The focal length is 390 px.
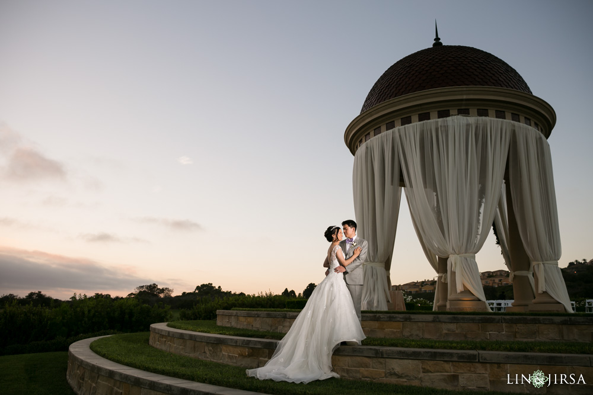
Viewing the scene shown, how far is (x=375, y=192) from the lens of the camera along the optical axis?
1434cm

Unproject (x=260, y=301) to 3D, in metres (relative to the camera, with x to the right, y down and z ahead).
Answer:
(-1.63, 4.67, 17.25)

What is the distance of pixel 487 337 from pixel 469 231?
4.69 meters

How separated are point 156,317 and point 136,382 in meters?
12.6

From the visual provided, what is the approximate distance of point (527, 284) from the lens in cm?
1430

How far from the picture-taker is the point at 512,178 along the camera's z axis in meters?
13.2

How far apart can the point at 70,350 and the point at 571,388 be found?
1044 centimetres

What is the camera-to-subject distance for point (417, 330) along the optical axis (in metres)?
7.96

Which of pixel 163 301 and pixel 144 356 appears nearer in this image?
pixel 144 356

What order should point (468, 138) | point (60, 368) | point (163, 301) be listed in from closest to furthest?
point (60, 368), point (468, 138), point (163, 301)

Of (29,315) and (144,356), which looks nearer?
(144,356)

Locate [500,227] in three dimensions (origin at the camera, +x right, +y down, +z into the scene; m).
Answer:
(8.58, 1.27, 16.19)

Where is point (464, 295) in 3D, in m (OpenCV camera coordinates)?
(4.94, 2.90, 11.37)

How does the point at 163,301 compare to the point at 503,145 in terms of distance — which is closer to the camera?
the point at 503,145

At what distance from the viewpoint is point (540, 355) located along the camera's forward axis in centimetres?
530

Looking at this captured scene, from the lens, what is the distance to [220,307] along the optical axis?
17.7m

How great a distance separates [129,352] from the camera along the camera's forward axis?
9.24 m

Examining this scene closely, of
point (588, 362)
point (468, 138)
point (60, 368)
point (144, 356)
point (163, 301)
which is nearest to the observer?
point (588, 362)

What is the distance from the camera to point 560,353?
588cm

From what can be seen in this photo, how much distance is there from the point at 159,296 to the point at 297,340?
58.2ft

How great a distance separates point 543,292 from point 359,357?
8.83 m

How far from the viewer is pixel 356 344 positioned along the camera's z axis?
6.80 meters

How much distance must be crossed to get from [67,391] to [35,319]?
800 cm
